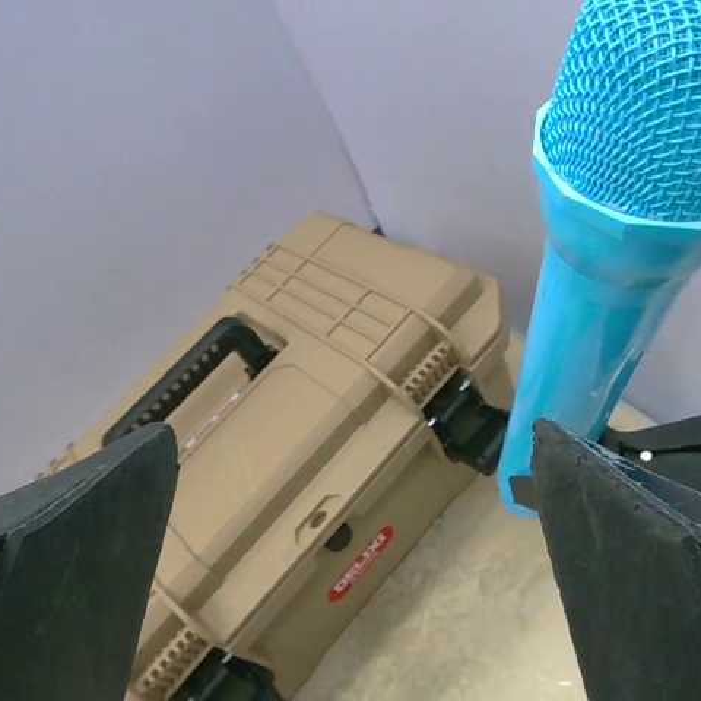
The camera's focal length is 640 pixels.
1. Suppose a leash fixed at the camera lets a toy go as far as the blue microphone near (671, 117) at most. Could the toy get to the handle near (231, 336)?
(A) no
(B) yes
A
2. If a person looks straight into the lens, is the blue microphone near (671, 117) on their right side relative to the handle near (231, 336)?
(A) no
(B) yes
A
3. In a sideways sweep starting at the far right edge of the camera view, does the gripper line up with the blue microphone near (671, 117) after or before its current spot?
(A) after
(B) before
B
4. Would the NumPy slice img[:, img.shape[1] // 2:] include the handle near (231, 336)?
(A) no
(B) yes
A
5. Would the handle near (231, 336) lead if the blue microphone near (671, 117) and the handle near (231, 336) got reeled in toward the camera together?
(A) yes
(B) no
B
